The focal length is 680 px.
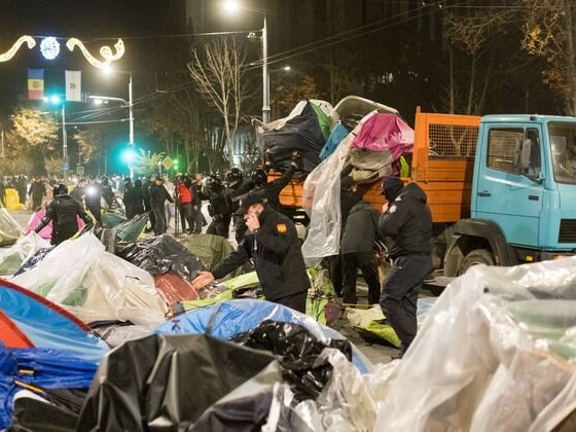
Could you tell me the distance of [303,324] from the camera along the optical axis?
4.57 metres

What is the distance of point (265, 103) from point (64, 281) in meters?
16.4

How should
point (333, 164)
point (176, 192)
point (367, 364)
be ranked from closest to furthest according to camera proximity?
1. point (367, 364)
2. point (333, 164)
3. point (176, 192)

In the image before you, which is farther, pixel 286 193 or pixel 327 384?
pixel 286 193

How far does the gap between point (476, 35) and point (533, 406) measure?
17.0 m

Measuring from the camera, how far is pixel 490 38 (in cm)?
2914

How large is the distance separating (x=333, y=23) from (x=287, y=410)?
124ft

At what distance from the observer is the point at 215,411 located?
107 inches

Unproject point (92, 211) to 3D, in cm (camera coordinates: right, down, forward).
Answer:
(-489, -12, 1705)

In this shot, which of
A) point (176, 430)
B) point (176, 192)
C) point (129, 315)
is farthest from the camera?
point (176, 192)

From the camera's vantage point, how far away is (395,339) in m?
7.39

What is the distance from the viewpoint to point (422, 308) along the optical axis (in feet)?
24.4

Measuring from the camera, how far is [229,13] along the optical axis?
143ft

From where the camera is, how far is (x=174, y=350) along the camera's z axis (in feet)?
9.39

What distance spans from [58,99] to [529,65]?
20871mm

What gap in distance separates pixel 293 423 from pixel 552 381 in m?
1.22

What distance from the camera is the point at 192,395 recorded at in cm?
283

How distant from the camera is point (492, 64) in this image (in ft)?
101

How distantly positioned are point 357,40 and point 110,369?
32618mm

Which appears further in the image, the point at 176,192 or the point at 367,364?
the point at 176,192

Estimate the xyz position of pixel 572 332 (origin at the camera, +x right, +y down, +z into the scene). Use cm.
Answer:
(107, 44, 256)

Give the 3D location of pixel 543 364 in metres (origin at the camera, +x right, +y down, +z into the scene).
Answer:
(0.89, 0.52, 2.36)
